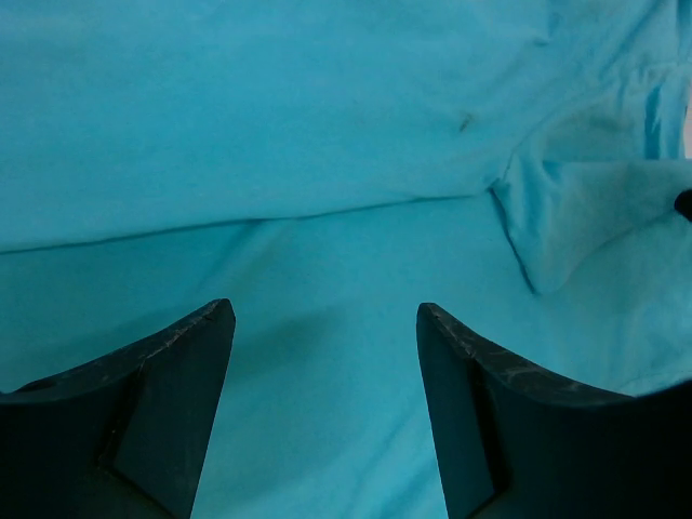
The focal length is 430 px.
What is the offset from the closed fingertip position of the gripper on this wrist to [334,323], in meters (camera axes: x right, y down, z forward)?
(0.004, 0.012, 0.057)

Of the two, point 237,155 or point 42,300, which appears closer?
point 42,300

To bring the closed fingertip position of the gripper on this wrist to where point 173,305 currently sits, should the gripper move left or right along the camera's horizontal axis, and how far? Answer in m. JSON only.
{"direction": "left", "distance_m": 0.062}

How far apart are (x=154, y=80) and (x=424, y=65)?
0.134 m

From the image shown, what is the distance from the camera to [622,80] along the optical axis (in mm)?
283

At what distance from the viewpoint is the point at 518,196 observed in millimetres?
238

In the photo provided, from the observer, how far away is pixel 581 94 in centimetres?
27.1

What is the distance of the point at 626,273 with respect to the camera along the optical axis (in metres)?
0.297

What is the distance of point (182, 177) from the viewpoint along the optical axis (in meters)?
0.172

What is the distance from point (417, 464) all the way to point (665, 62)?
1.029 feet

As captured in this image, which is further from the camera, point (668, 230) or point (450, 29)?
point (668, 230)

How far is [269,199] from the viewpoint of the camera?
0.612ft

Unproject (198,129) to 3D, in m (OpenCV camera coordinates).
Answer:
(-0.058, -0.056, 0.175)

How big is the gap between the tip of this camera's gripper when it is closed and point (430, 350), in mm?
41

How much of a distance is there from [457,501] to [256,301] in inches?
4.63

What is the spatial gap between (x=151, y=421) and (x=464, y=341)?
7.3cm

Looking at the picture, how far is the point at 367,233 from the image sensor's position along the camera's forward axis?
0.213m

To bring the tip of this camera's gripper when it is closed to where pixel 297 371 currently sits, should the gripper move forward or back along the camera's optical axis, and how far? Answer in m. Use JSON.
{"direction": "forward", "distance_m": 0.049}

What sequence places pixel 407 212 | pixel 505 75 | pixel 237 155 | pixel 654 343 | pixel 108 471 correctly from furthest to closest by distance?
pixel 654 343 → pixel 505 75 → pixel 407 212 → pixel 237 155 → pixel 108 471

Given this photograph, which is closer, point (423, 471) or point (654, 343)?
point (423, 471)

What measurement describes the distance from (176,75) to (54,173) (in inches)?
2.38

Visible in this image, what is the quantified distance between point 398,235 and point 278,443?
0.384ft

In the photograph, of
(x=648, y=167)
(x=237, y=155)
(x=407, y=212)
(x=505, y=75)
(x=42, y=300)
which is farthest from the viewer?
(x=648, y=167)

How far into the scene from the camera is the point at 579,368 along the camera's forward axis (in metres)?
0.279

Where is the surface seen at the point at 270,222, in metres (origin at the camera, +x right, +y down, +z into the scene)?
(-0.030, -0.019, 0.190)

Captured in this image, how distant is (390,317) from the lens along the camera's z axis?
220 mm

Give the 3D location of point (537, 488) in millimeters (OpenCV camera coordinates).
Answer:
(30, 34, 64)
